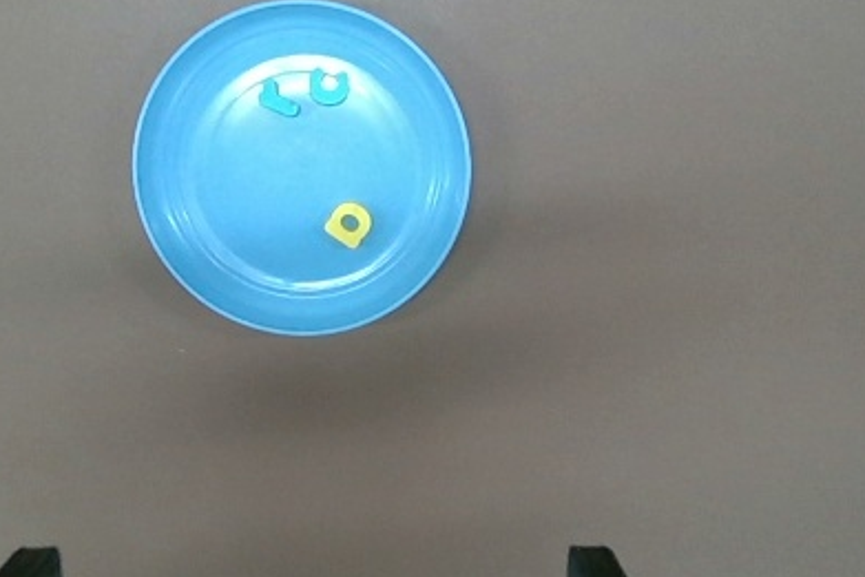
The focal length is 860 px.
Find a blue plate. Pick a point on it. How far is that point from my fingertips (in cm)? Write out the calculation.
Where the fingertips would meet: at (318, 565), depth ≈ 16.4 cm
Blue plate: at (304, 166), depth ≈ 51.4 cm
Ahead = object depth - fingertip depth = 51.4 - 16.4 = 35.0 cm
Right of the fingertips ≈ -3.0 cm
Down from the fingertips ≈ -10.7 cm
Straight-line distance = √(ahead² + right² + down²) = √(35.0² + (-3.0)² + (-10.7)²) = 36.7 cm
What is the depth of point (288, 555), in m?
0.569
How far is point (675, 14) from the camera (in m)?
0.512
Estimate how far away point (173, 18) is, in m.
0.503
